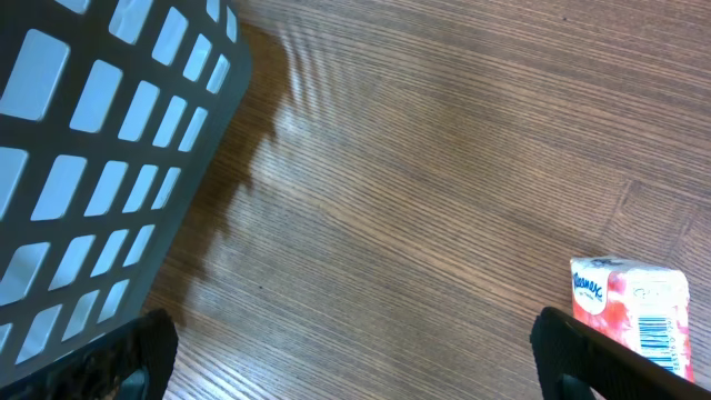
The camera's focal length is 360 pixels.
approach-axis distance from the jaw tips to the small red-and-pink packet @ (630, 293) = 5.7 cm.
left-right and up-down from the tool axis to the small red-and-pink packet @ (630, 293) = 12.5 cm to the right, 3.7 cm down.
